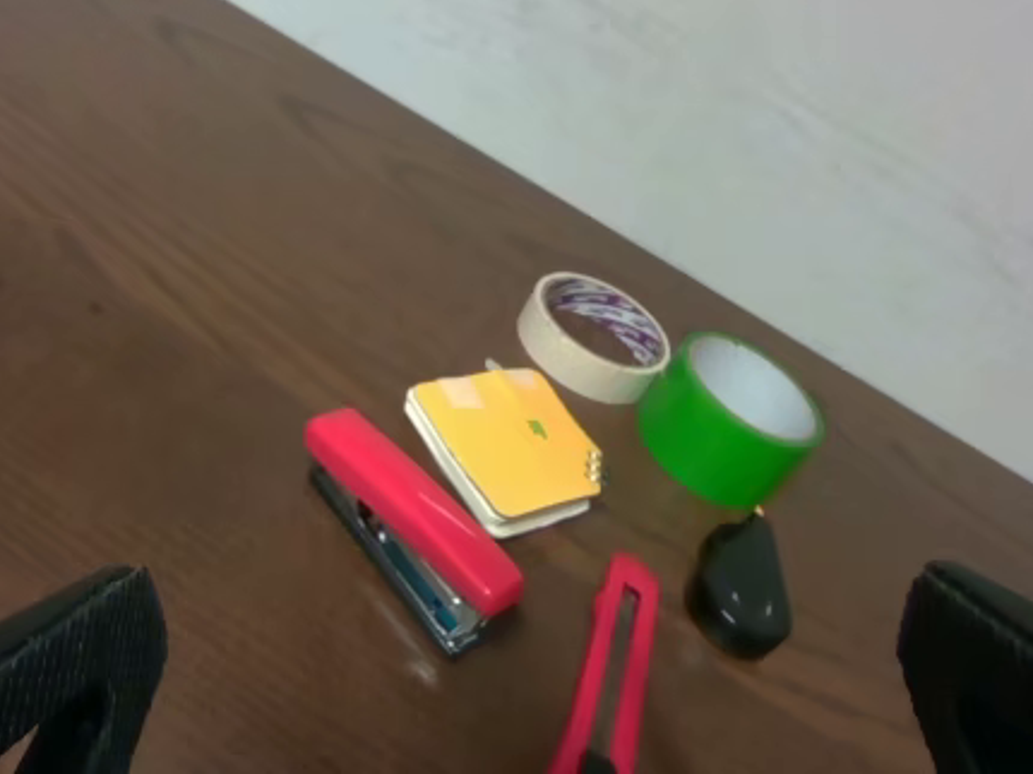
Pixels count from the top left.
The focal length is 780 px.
- If a pan meant to centre the tape roll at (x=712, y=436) went the wrong way, which edge of the view would the tape roll drift toward, left or right?
[A] left
[B] right
- B
- Say the tape roll is blown leftward. Does it drift toward the middle or the edge of the image?
[A] the middle
[B] the edge
- A
